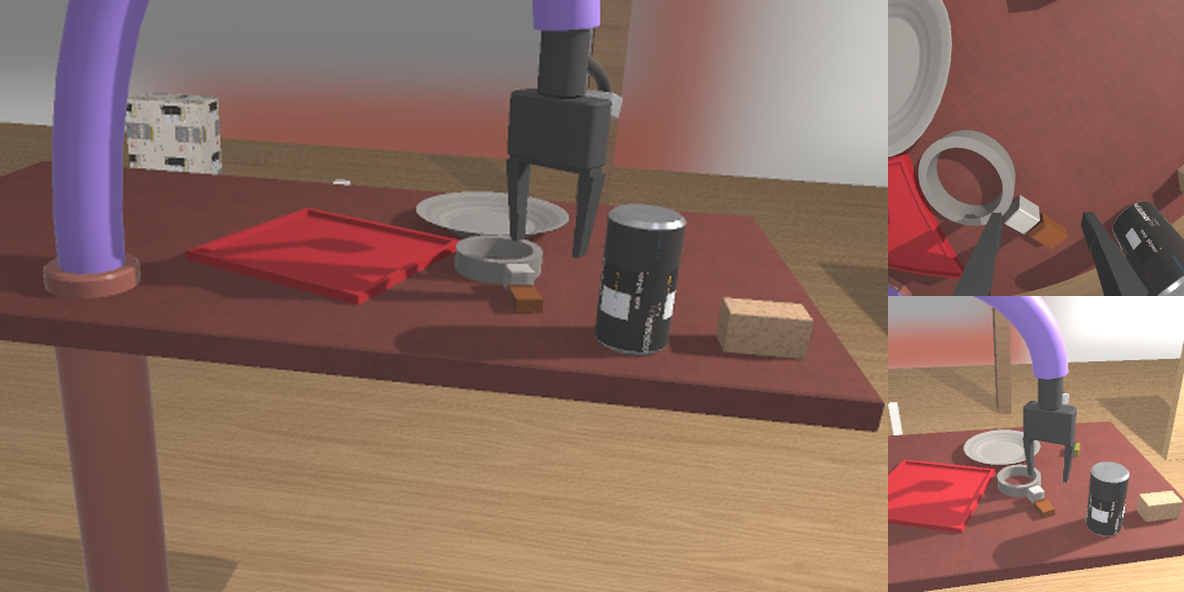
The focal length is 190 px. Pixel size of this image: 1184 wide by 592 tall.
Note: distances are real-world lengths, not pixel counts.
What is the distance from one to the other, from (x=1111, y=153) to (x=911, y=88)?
212 mm

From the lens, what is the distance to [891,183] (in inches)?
7.02

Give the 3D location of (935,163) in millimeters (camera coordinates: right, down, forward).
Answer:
(-102, 16, 170)

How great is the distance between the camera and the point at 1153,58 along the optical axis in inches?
5.96

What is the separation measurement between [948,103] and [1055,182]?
0.132m

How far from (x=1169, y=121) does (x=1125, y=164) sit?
0.241 feet

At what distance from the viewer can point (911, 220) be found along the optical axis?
0.197 meters

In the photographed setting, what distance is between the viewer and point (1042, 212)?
0.200m

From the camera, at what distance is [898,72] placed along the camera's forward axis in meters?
0.139

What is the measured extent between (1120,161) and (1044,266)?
0.600ft

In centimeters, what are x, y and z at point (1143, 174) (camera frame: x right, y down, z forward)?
(12.6, 3.1, 19.2)

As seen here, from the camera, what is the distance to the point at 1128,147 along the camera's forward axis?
0.592 ft

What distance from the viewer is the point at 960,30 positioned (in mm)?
137

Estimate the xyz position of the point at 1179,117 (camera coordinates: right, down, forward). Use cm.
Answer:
(17.0, -3.6, 17.2)

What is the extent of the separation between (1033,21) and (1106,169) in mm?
161

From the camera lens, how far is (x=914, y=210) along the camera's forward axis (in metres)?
0.191

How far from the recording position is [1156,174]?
19.4 cm
